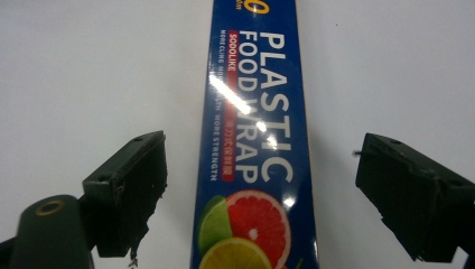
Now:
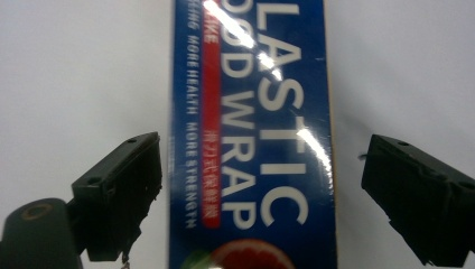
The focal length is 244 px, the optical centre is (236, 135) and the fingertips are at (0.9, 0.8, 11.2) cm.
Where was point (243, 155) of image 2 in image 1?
[250, 136]
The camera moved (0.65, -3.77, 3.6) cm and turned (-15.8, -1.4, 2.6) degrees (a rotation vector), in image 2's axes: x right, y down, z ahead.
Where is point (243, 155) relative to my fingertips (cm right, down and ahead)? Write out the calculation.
Match in image 1: (250, 136)
Lens distortion: small
Corrected for the turn = (250, 136) rotated by (15.8, 1.4, -2.6) degrees = (255, 66)
Shift in y = 66 - 155 = -89 px
Pixels from centre = 66 - 135 = -69 px
Depth = (focal length × move down - pixels from centre × move ahead) / shift = (244 × (-3.77) - (-69) × 3.6) / (-89) = (-919.88 - (-248.4)) / (-89) = -671.48 / (-89) = 7.5 cm
Right of the camera = (x - centre x) × depth / focal length = (243 - 236) × 7.5 / 244 = 0.2 cm
Down from the camera = (y - centre y) × depth / focal length = (155 - 135) × 7.5 / 244 = 0.6 cm
From the fingertips = (right, down, depth) - fingertips = (0.2, 0.6, 7.5) - (0.9, 0.8, 11.2) = (-0.7, -0.2, -3.7) cm
Between the fingers? maybe
